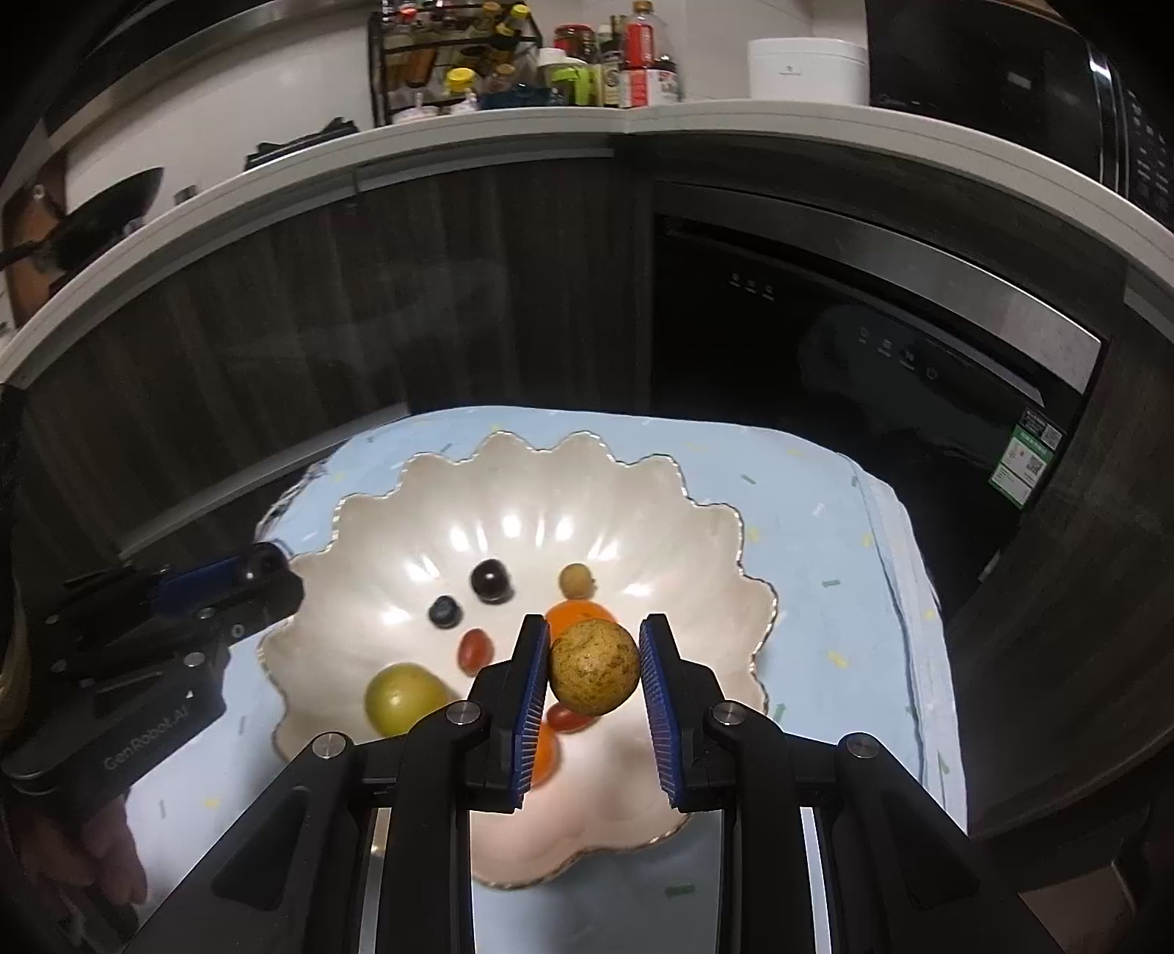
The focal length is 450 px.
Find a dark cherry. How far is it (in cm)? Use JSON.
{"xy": [489, 579], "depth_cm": 28.2}
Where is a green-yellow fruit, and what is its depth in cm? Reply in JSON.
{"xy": [403, 696], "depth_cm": 19.8}
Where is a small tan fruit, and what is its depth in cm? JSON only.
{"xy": [577, 579], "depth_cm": 28.2}
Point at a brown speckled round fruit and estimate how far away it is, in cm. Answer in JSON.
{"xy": [593, 666], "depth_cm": 10.6}
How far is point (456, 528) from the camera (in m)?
0.318
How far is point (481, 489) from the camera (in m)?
0.322
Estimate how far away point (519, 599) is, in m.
0.293
